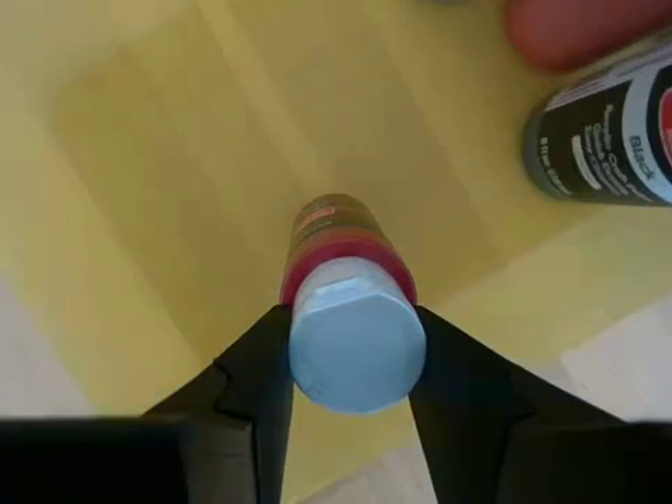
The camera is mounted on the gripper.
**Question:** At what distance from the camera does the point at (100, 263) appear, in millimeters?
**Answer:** Around 195 millimeters.

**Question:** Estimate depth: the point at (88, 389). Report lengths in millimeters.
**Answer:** It's about 203 millimeters away.

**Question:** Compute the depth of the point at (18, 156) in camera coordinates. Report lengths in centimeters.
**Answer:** The camera is 18.8 centimeters from the point at (18, 156).

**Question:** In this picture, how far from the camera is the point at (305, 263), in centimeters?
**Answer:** It's 10.8 centimeters away.

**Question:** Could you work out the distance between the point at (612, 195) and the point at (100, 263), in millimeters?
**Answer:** 200 millimeters or so.

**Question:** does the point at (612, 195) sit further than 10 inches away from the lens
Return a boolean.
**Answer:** false

